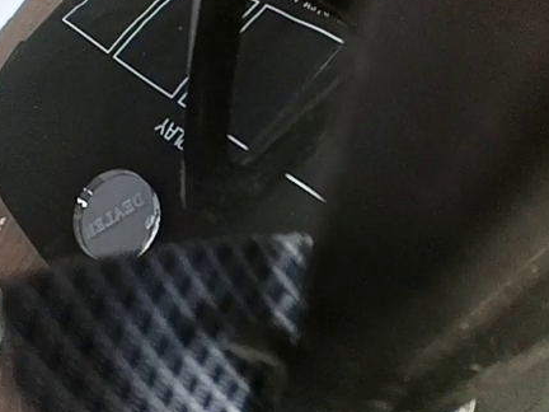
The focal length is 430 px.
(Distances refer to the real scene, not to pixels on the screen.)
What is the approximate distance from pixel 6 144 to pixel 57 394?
33.3cm

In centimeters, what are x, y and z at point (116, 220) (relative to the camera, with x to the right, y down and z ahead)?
(-10.0, 0.9, 25.9)

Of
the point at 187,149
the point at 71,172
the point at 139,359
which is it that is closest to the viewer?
the point at 139,359

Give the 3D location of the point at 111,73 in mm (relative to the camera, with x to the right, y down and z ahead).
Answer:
(-125, -99, 299)

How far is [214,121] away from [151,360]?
64 mm

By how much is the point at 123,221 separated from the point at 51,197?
0.073m

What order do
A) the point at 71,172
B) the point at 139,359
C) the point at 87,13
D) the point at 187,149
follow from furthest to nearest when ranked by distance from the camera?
the point at 87,13, the point at 71,172, the point at 187,149, the point at 139,359

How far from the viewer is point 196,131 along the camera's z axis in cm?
9.7

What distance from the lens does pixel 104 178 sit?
268 millimetres

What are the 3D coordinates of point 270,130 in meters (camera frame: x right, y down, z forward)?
(-0.003, -0.046, 0.259)

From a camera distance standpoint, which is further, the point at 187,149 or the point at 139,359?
the point at 187,149

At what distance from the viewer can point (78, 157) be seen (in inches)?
11.26

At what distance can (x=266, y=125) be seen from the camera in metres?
0.261

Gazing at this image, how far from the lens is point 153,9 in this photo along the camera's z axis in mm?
309

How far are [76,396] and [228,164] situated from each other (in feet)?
0.232

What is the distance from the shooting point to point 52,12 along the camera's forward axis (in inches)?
12.94

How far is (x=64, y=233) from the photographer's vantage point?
0.273 meters

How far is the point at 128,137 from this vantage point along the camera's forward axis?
28.1cm

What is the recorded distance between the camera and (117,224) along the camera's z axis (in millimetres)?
258

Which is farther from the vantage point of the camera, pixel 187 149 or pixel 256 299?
pixel 187 149

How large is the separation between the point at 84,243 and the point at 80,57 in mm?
154

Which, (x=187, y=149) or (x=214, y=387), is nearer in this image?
(x=214, y=387)

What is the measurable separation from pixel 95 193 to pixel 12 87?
6.06 inches
